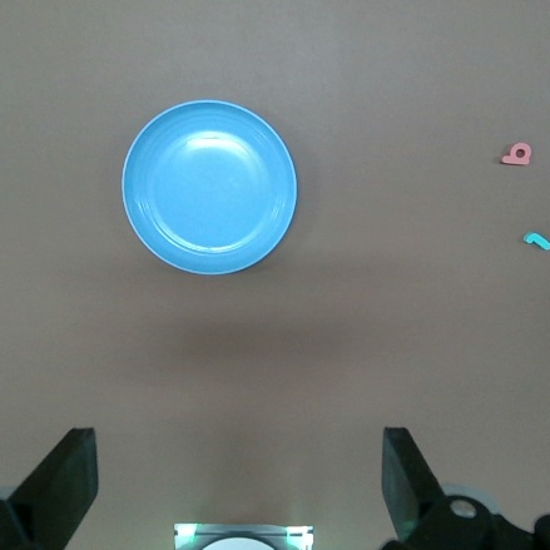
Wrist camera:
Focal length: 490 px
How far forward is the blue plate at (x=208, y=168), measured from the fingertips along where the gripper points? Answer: about 0.411 metres
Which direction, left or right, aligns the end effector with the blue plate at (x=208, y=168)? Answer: left
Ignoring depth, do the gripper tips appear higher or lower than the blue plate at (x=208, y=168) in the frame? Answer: lower
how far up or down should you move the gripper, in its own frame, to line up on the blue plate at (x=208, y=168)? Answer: 0.127 metres up
